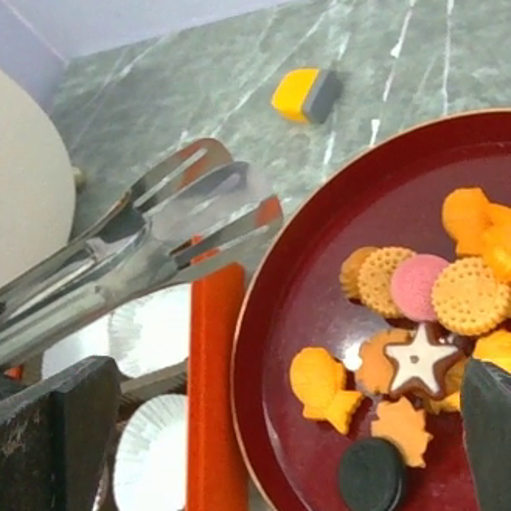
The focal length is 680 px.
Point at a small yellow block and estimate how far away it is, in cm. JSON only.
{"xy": [303, 93], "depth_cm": 56.1}
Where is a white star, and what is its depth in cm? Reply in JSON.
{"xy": [415, 361], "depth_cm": 39.1}
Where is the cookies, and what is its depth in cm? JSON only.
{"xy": [468, 295], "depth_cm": 39.2}
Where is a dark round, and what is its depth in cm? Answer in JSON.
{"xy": [368, 477], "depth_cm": 38.4}
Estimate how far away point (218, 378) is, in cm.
46.1
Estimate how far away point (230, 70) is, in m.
0.668
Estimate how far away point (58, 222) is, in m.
0.659
